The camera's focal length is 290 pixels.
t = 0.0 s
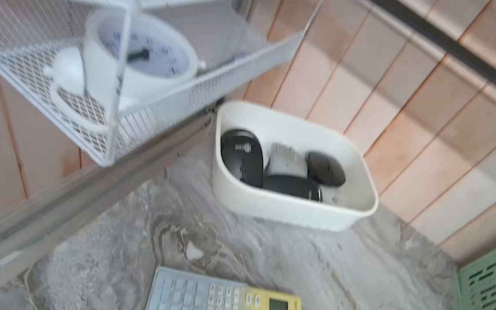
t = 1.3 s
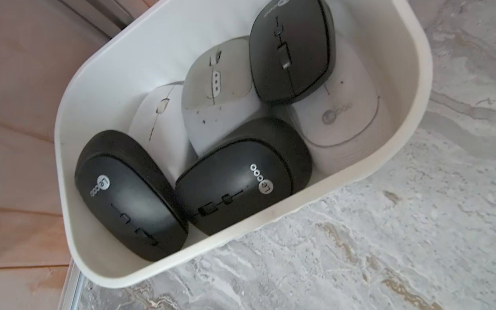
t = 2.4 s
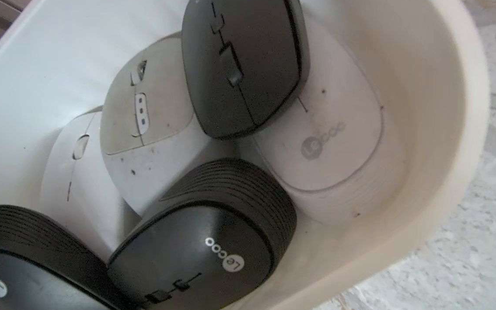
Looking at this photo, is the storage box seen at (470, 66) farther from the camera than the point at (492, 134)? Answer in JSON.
{"answer": false}
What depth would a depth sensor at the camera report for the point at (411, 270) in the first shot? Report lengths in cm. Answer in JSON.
{"answer_cm": 42.9}
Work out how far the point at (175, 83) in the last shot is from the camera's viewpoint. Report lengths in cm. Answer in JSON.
{"answer_cm": 15.5}
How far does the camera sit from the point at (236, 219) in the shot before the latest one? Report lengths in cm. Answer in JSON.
{"answer_cm": 19.8}
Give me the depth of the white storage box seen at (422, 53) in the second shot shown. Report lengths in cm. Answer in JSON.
{"answer_cm": 13.7}
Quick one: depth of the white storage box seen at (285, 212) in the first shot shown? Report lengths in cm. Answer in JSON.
{"answer_cm": 38.0}
